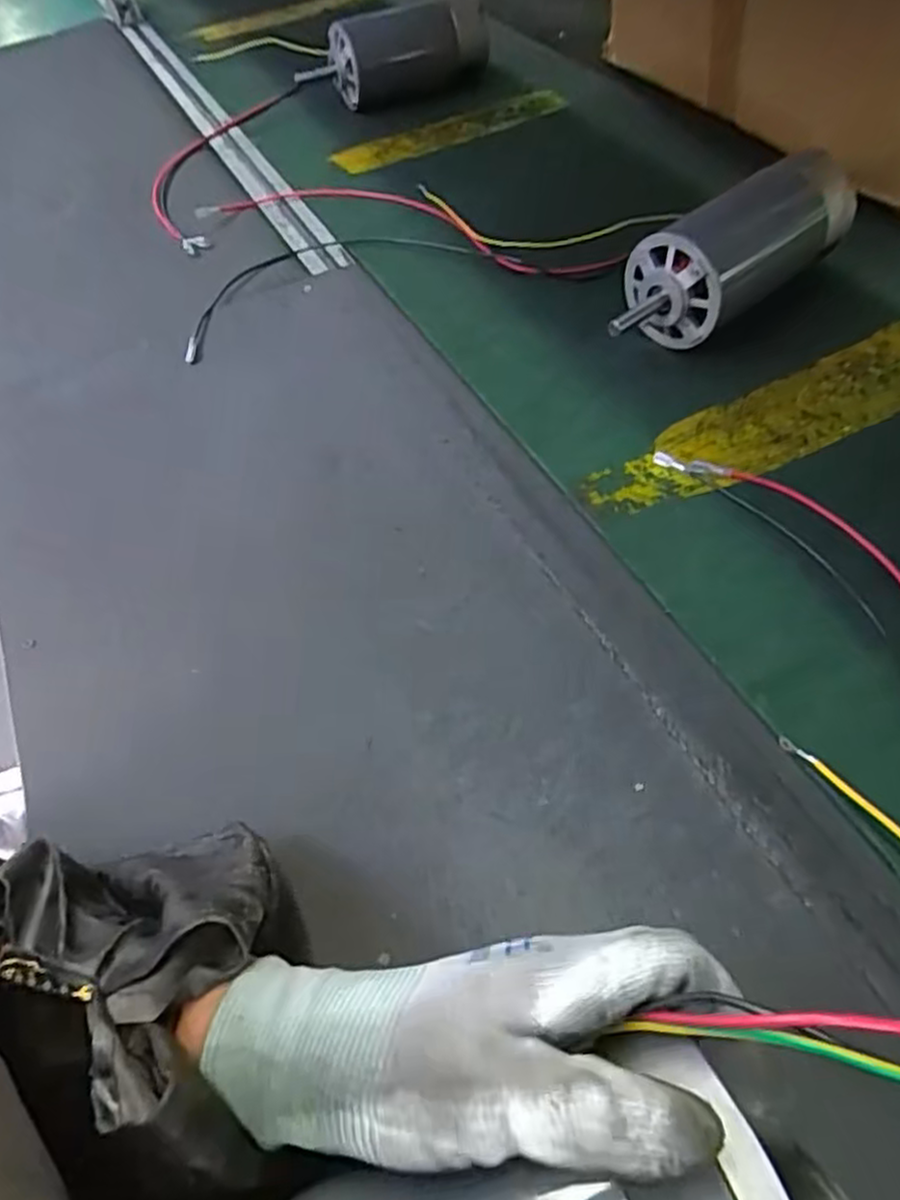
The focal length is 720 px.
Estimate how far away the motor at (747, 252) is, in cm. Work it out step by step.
Opposite edges: (613, 335), (840, 169)
Actual size ≈ 20.7 cm
Size in the image = √((840 − 613)² + (335 − 169)²) = 281 px
Depth = focal length × actual size / size in the image = 720 × 20.7 / 281 = 53.0 cm
